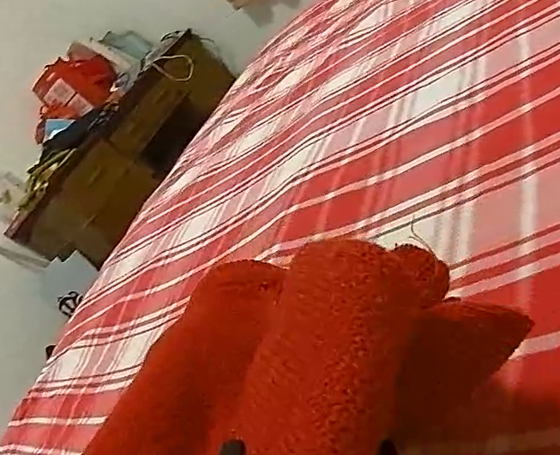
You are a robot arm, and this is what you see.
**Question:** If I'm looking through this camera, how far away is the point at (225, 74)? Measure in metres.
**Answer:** 2.527

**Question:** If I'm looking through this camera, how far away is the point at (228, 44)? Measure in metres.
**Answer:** 2.491

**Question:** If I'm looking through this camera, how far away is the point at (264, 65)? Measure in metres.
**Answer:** 1.114

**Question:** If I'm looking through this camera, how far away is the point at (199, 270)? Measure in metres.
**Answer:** 0.506

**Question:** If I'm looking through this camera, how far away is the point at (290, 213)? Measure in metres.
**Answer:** 0.425

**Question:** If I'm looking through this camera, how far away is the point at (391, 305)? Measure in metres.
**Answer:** 0.105

